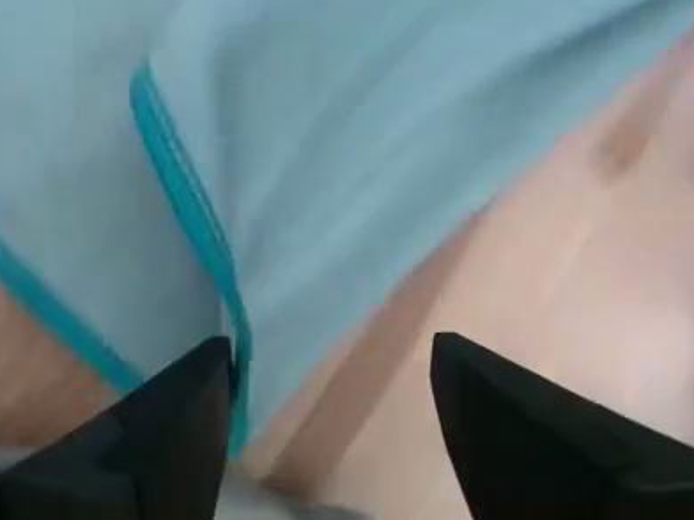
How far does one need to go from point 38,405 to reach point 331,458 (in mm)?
73

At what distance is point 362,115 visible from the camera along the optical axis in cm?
15.2

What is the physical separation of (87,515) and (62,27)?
0.381 feet

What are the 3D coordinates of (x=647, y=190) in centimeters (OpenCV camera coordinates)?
(9.4, -2.2, 19.4)

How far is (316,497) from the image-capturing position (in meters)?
0.15

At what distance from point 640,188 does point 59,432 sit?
18.2cm

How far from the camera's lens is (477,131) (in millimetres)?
167

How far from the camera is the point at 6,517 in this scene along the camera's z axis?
1.29 inches

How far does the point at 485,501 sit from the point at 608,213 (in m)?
0.13

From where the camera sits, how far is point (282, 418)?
0.14m

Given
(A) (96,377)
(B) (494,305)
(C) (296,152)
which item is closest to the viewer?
(A) (96,377)

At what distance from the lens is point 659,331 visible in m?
0.20

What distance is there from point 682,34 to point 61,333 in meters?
0.21

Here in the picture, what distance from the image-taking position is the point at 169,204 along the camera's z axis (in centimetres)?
13.2

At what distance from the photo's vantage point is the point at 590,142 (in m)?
0.18

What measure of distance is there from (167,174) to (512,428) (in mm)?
93

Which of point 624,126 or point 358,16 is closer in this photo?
point 358,16

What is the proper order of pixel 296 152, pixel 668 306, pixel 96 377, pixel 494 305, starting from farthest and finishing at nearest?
1. pixel 668 306
2. pixel 494 305
3. pixel 296 152
4. pixel 96 377

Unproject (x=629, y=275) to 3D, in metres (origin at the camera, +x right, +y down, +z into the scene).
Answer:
(0.087, 0.005, 0.191)

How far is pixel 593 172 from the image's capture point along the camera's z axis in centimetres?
18.5

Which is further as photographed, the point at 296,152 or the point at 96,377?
the point at 296,152

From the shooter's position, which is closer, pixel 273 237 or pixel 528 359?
pixel 273 237

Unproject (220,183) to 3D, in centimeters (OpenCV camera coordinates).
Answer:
(-3.1, -1.9, 13.7)
